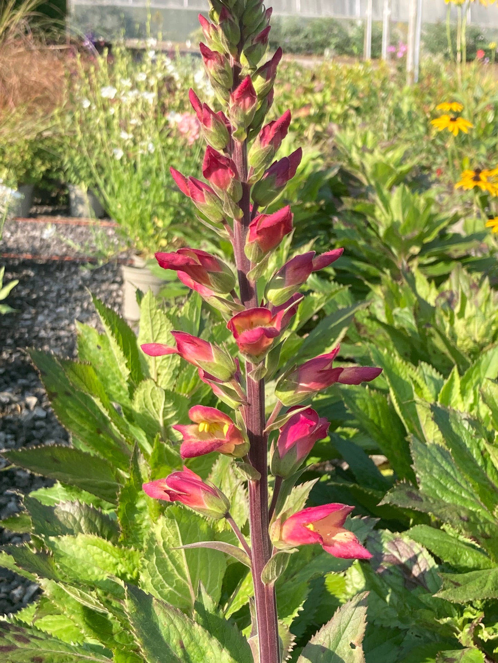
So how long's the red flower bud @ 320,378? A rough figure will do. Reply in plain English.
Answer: Probably 5 cm.
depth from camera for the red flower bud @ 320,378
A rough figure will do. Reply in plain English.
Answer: Around 41 cm.
